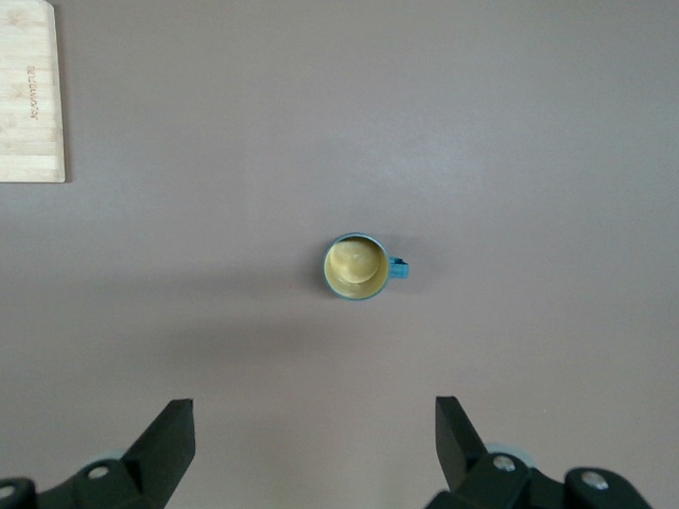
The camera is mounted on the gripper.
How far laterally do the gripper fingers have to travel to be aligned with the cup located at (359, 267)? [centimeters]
The left/right gap between the gripper fingers and the cup located at (359, 267) measures 3.9 cm to the right.
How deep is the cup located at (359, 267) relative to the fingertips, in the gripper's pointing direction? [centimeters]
The remaining forward travel before the fingers are even with the cup located at (359, 267) is 42.8 cm.
